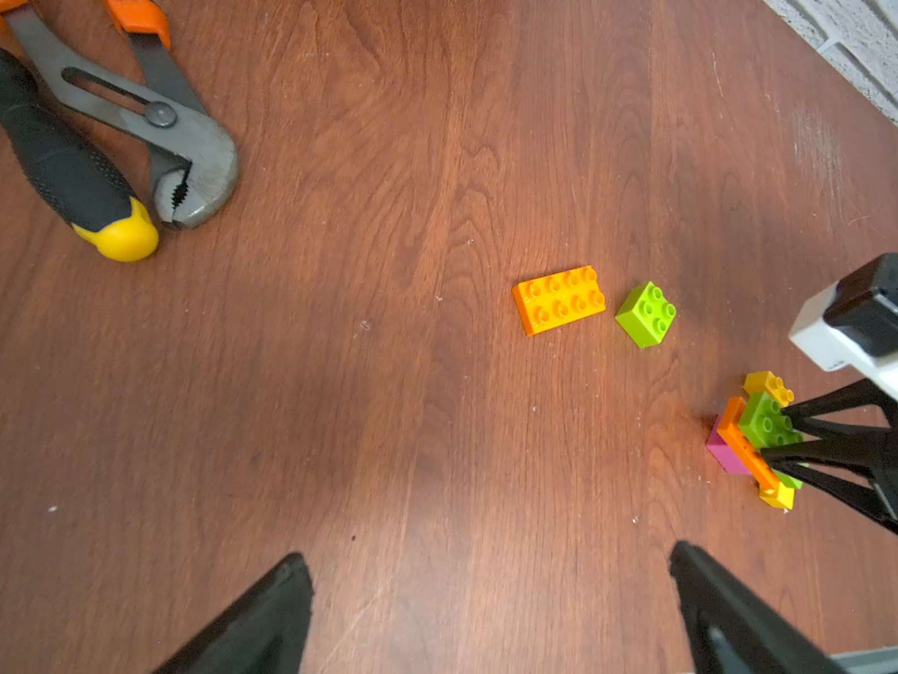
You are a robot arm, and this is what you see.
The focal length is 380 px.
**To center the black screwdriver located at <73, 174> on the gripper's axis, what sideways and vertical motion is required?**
Left 16.5cm and up 7.8cm

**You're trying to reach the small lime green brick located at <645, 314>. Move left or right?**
Right

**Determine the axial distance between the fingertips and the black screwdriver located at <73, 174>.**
9.7cm

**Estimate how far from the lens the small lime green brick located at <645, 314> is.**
27.1cm

